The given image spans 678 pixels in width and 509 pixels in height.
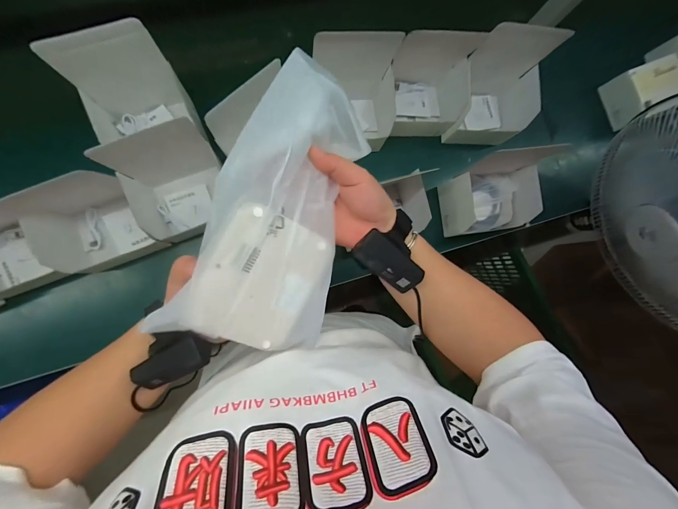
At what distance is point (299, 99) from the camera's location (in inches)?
10.27

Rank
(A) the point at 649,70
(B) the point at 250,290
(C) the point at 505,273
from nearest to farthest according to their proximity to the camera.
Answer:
(B) the point at 250,290
(A) the point at 649,70
(C) the point at 505,273

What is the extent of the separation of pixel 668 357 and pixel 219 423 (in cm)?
116.8

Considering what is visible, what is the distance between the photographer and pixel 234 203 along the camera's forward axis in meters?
0.263

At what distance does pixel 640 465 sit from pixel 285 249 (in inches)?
12.24

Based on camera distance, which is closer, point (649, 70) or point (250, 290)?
point (250, 290)

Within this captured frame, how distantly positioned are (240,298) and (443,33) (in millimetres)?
524

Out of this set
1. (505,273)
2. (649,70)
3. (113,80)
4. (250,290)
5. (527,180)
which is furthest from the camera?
(505,273)

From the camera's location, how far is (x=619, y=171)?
62.2 cm

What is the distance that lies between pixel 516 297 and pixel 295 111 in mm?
1172

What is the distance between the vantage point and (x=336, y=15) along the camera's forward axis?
0.647 m

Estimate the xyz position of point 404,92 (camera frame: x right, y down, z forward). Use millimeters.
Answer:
(141, -348, 640)

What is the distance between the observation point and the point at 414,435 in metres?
0.196

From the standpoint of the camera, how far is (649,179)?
21.34 inches

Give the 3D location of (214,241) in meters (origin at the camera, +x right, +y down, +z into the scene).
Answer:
(-0.111, -0.011, 0.266)

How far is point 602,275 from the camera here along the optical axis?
0.932 metres

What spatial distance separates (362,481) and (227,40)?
30.52 inches

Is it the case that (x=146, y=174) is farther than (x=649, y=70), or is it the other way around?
(x=649, y=70)

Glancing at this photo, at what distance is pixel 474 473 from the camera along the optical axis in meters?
0.179

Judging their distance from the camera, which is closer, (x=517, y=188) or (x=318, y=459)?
(x=318, y=459)

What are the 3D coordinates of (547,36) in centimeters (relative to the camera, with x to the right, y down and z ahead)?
(35.3, -36.8, 50.2)

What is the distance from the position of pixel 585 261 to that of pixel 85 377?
1.298 m

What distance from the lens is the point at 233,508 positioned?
0.555 ft
